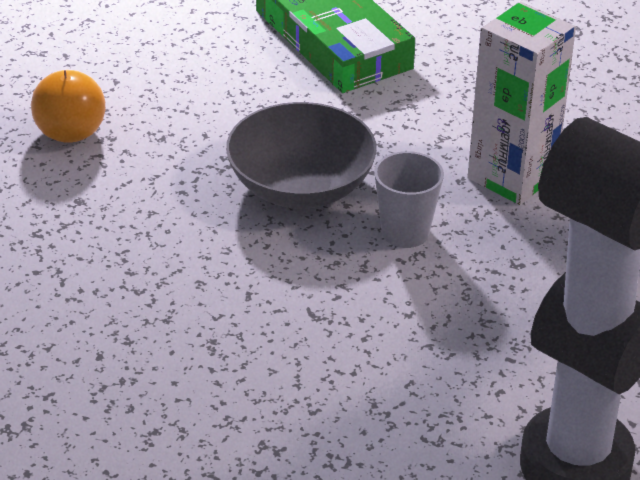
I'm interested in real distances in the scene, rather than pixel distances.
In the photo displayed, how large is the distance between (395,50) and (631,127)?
0.287 metres

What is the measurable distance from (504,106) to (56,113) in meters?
0.488

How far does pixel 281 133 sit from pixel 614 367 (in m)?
0.617

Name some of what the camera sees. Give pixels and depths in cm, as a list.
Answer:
- bowl (301, 153): 195.0 cm
- cup (407, 196): 178.3 cm

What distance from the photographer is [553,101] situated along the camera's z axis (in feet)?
6.058

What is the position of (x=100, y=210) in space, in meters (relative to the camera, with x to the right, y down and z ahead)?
(-0.235, -0.032, 1.881)

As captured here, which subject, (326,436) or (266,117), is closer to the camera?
(326,436)

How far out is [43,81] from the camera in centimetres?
194.0

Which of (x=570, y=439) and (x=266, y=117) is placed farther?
(x=266, y=117)

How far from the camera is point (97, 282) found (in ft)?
5.882

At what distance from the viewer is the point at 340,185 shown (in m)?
1.835

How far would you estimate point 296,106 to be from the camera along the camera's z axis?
1.946 meters

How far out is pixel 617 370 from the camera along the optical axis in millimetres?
1454

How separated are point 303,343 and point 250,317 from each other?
6.5 centimetres

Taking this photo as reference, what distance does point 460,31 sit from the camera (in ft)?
7.065

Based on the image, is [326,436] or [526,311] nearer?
[326,436]

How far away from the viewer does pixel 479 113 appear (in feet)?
6.129

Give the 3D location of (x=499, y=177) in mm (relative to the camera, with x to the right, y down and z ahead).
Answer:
(194, -67, 1896)
